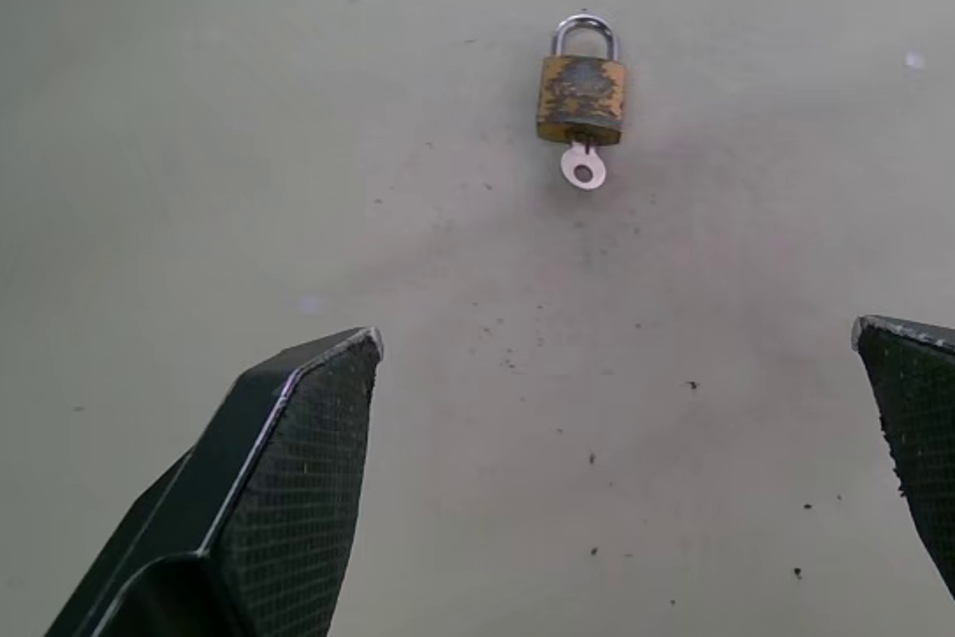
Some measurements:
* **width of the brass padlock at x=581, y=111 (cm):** 2
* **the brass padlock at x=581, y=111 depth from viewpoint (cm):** 18
